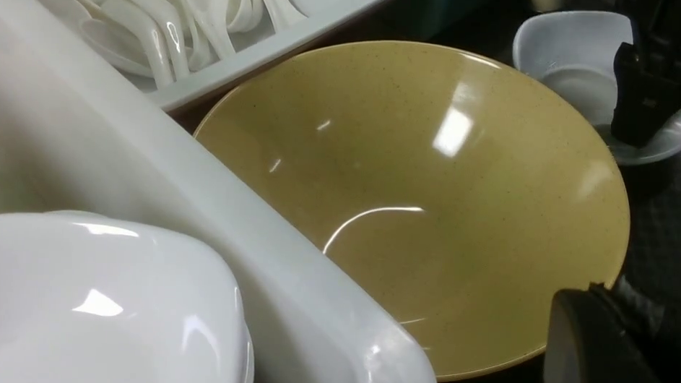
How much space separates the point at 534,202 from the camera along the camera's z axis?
36.8cm

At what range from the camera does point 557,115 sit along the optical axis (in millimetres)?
370

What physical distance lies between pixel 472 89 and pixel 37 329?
274mm

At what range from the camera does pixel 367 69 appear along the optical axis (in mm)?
399

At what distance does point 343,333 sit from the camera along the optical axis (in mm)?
200

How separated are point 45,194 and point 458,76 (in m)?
0.266

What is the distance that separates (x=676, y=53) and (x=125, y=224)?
305mm

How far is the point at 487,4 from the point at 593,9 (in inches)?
3.47

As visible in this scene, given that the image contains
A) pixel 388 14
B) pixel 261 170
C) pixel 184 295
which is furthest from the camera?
pixel 388 14

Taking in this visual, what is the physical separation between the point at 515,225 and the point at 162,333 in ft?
0.729

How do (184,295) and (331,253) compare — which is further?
(331,253)

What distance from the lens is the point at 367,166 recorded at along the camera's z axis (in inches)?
16.31

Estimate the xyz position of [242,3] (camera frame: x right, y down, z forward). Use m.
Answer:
(-0.076, -0.145, 0.504)

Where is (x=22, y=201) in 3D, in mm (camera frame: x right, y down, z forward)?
(-201, 6, 423)

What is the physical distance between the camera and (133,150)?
0.864 feet

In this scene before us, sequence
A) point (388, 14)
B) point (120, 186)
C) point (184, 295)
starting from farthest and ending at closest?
point (388, 14) → point (120, 186) → point (184, 295)

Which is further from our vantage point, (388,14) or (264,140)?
(388,14)

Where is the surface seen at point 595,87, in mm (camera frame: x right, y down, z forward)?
(186, -76, 469)

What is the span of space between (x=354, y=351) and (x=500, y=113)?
23.8 centimetres

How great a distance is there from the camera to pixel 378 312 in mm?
206

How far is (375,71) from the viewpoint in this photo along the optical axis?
15.74 inches

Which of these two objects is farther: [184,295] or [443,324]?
[443,324]

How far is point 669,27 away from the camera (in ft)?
1.165
